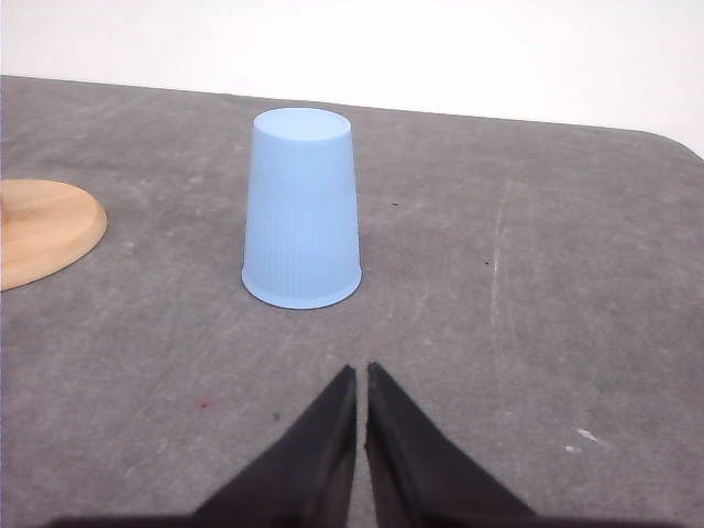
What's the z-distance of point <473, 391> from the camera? 27.2 centimeters.
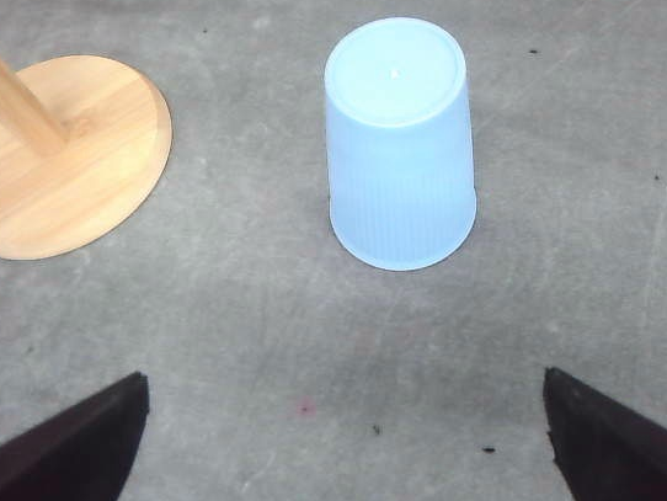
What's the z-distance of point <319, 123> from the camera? 35.4 centimeters.
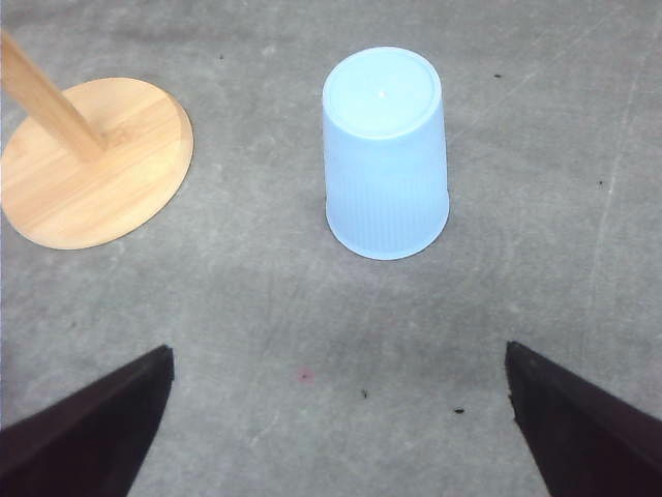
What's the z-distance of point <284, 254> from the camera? 31.4 centimeters.
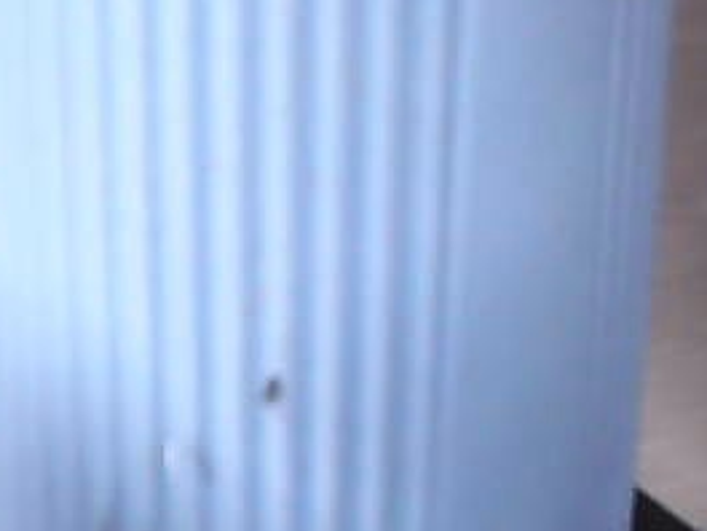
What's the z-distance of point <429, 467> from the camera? 8.2 centimeters.
